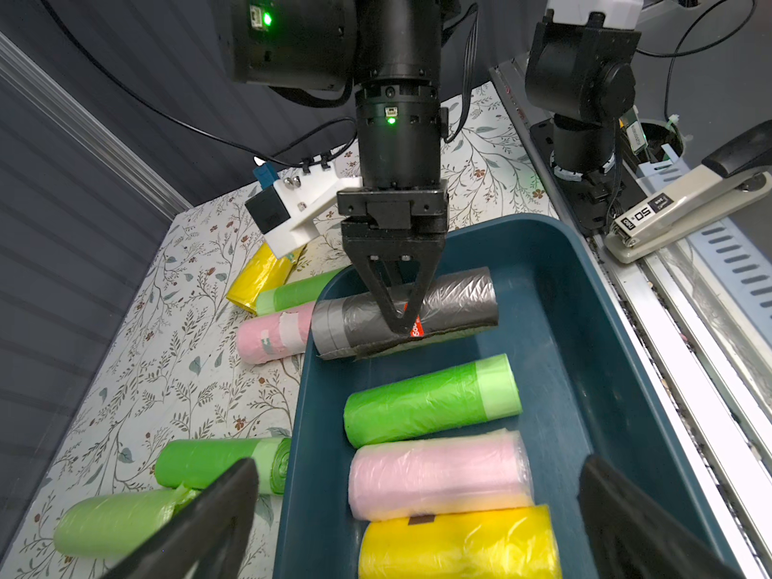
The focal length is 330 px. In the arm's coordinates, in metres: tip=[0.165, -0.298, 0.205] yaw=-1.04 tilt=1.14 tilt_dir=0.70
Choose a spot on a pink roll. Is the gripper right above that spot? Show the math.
Pink roll: pixel (465, 473)
Spot straight below the gripper: (498, 512)
Error right in the picture: about -0.017 m
Error up in the picture: about 0.020 m
Picture right, in the arm's axes = (cos(yaw), sin(yaw)) = (cos(-1.04), sin(-1.04)) = (0.506, -0.862)
Picture up, in the arm's axes = (-sin(yaw), cos(yaw)) = (0.862, 0.506)
Move = error right * picture right + error up * picture up = -0.017 * (0.506, -0.862) + 0.020 * (0.862, 0.506) = (0.009, 0.025) m
New position = tip + move = (0.165, -0.298) + (0.009, 0.025) = (0.174, -0.273) m
Distance to move = sqrt(0.009^2 + 0.025^2) = 0.027 m
Lined up (within 0.02 m)? 0.027 >= 0.02, so no
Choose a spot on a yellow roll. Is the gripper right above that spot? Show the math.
Yellow roll: pixel (488, 544)
Spot straight below the gripper: (498, 512)
Error right in the picture: about -0.008 m
Error up in the picture: about -0.015 m
Picture right, in the arm's axes = (cos(yaw), sin(yaw)) = (cos(-1.04), sin(-1.04)) = (0.506, -0.862)
Picture up, in the arm's axes = (-sin(yaw), cos(yaw)) = (0.862, 0.506)
Move = error right * picture right + error up * picture up = -0.008 * (0.506, -0.862) + (-0.015) * (0.862, 0.506) = (-0.017, -0.001) m
New position = tip + move = (0.165, -0.298) + (-0.017, -0.001) = (0.148, -0.299) m
Distance to move = sqrt((-0.017)^2 + (-0.001)^2) = 0.017 m
Lined up (within 0.02 m)? 0.017 < 0.02, so yes
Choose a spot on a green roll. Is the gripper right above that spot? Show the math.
Green roll: pixel (465, 394)
Spot straight below the gripper: (498, 512)
Error right in the picture: about -0.014 m
Error up in the picture: about 0.072 m
Picture right, in the arm's axes = (cos(yaw), sin(yaw)) = (cos(-1.04), sin(-1.04)) = (0.506, -0.862)
Picture up, in the arm's axes = (-sin(yaw), cos(yaw)) = (0.862, 0.506)
Move = error right * picture right + error up * picture up = -0.014 * (0.506, -0.862) + 0.072 * (0.862, 0.506) = (0.055, 0.049) m
New position = tip + move = (0.165, -0.298) + (0.055, 0.049) = (0.220, -0.249) m
Distance to move = sqrt(0.055^2 + 0.049^2) = 0.074 m
Lined up (within 0.02 m)? 0.074 >= 0.02, so no
